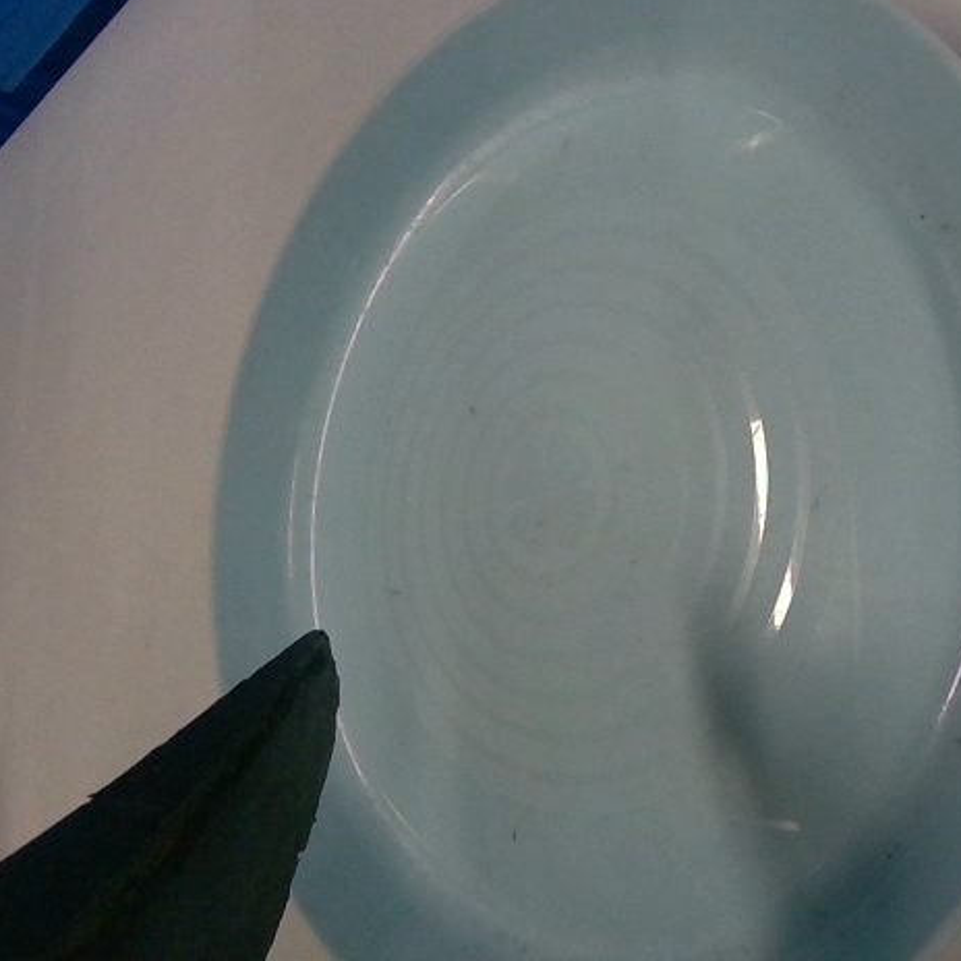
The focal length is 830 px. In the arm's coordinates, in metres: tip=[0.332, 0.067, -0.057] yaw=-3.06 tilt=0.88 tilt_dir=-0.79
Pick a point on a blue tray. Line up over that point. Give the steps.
Blue tray: pixel (657, 446)
Spot straight below the gripper: (758, 657)
Gap right in the picture ≈ -0.017 m
Gap up in the picture ≈ 0.032 m
Picture right, in the arm's axes = (cos(yaw), sin(yaw)) = (cos(-3.06), sin(-3.06)) = (-0.997, -0.082)
Picture up, in the arm's axes = (-sin(yaw), cos(yaw)) = (0.082, -0.997)
Move = gap right * picture right + gap up * picture up = -0.017 * (-0.997, -0.082) + 0.032 * (0.082, -0.997) = (0.020, -0.031) m
New position = tip + move = (0.332, 0.067) + (0.020, -0.031) = (0.352, 0.036) m
Length of the move = sqrt(0.020^2 + (-0.031)^2) = 0.037 m
Lined up already (within 0.02 m)? 0.037 >= 0.02, so no
